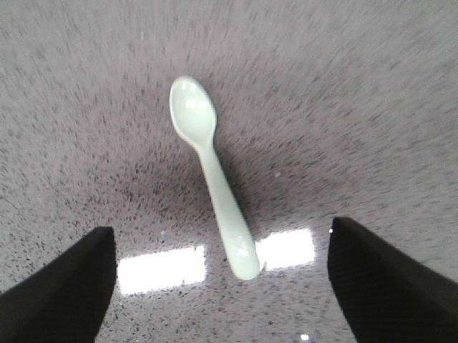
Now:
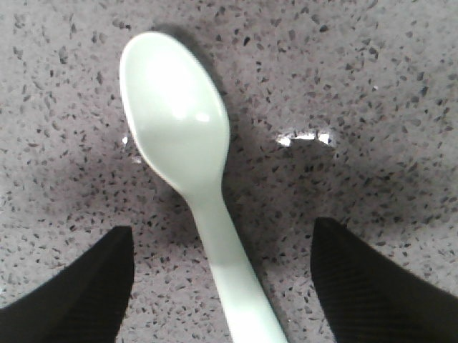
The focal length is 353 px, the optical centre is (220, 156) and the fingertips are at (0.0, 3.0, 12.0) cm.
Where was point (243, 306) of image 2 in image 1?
[226, 209]
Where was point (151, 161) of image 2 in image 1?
[180, 130]
